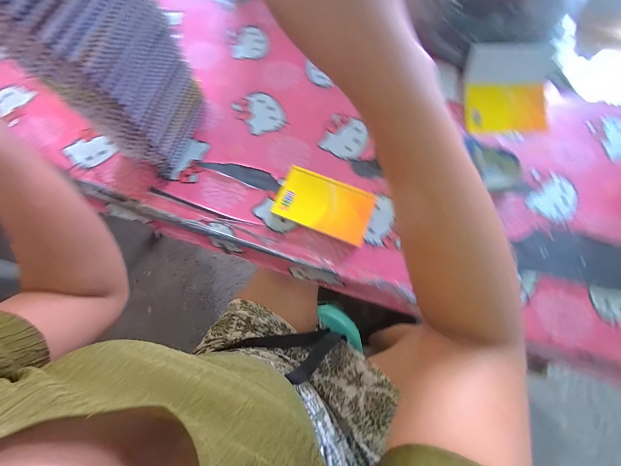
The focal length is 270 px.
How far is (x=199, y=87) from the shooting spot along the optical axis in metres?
0.416

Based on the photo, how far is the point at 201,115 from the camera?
1.442 feet

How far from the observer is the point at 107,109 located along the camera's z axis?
0.283 meters

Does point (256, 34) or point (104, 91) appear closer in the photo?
point (104, 91)

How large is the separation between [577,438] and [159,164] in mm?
1624

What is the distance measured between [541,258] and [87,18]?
580mm

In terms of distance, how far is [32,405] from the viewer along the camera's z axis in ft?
0.501

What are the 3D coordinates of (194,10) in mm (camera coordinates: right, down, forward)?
(-223, -426, 526)

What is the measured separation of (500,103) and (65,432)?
24.91 inches

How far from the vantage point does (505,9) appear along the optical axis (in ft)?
1.279

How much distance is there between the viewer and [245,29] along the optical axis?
50.8cm

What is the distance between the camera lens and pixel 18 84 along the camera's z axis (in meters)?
0.467

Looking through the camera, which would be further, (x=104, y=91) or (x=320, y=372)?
(x=320, y=372)

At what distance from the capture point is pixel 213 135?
1.445ft

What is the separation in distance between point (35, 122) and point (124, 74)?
29.8 cm

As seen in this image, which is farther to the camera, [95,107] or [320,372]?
[320,372]

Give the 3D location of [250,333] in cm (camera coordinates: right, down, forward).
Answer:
(-10.7, 17.9, 48.9)

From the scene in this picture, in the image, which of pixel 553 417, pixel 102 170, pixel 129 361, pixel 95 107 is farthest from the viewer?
pixel 553 417

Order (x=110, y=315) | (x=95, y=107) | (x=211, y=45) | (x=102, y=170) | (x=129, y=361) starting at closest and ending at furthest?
(x=129, y=361) < (x=95, y=107) < (x=110, y=315) < (x=102, y=170) < (x=211, y=45)

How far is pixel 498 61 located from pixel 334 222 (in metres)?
0.374

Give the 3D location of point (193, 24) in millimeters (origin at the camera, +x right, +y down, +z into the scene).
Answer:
(-220, -392, 516)

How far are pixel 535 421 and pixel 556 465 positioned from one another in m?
0.137

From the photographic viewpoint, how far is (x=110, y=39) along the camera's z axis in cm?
26.8
